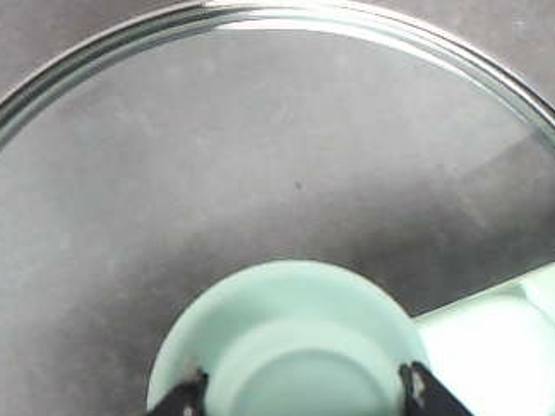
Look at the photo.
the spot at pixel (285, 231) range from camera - 40.0 centimeters
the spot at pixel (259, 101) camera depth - 41.4 centimeters
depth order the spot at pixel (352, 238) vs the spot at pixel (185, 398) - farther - The spot at pixel (352, 238)
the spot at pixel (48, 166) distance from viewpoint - 39.9 centimeters
